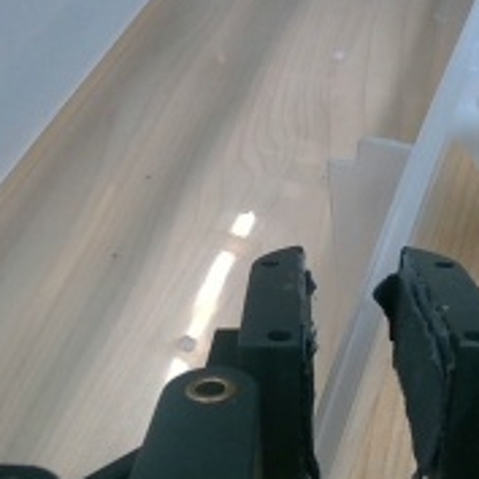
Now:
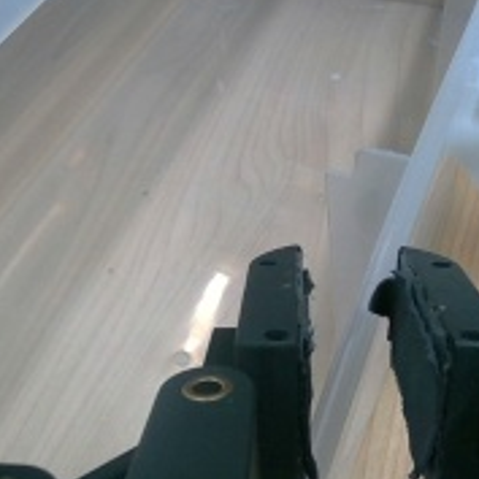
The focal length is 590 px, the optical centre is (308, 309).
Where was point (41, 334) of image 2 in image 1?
[47, 319]
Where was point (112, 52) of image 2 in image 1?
[111, 31]
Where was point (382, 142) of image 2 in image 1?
[385, 121]
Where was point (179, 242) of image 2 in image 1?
[182, 225]
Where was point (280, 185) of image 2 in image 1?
[282, 167]
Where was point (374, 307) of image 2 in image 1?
[377, 302]
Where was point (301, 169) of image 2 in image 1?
[304, 150]
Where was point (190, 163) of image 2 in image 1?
[192, 145]
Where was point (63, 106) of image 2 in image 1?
[63, 88]
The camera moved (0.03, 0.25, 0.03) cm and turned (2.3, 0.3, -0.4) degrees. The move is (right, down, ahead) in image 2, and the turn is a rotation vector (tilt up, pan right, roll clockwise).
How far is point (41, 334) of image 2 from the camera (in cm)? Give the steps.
Same point in image 1: (47, 319)
Lens distortion: small
With the camera's turn undone = (47, 319) rotated by (-2.3, -0.3, 0.4) degrees = (43, 341)
Shift in y = 341 − 334 = 7 px, too small to triangulate
Estimated depth ≈ 22.3 cm
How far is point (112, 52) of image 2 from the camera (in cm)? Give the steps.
Same point in image 1: (111, 31)
Lens distortion: small
With the camera's turn undone = (111, 31) rotated by (-2.3, -0.3, 0.4) degrees = (113, 58)
Shift in y = 58 − 52 = 6 px, too small to triangulate
Estimated depth ≈ 31.2 cm
